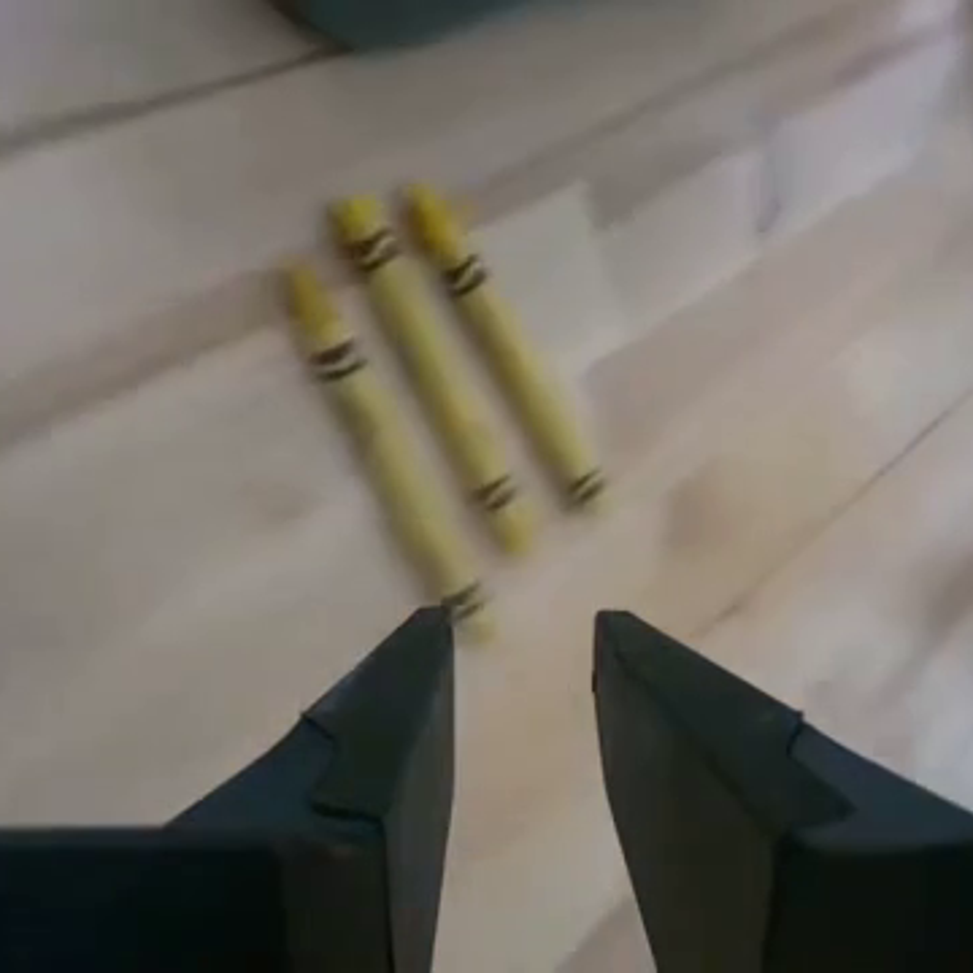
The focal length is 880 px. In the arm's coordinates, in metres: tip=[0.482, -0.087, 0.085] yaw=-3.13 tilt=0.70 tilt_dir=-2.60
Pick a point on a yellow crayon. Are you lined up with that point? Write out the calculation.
Yellow crayon: at (366, 233)
Spot straight below the gripper: (256, 583)
Offset right in the picture: about 0.023 m
Offset up in the picture: about 0.073 m
Picture right, in the arm's axes = (cos(yaw), sin(yaw)) = (cos(-3.13), sin(-3.13)) = (-1.000, -0.012)
Picture up, in the arm's axes = (-sin(yaw), cos(yaw)) = (0.012, -1.000)
Move = offset right * picture right + offset up * picture up = 0.023 * (-1.000, -0.012) + 0.073 * (0.012, -1.000) = (-0.022, -0.073) m
New position = tip + move = (0.482, -0.087) + (-0.022, -0.073) = (0.460, -0.160) m
Length of the move = sqrt((-0.022)^2 + (-0.073)^2) = 0.076 m
Lined up (within 0.02 m)? 0.076 >= 0.02, so no
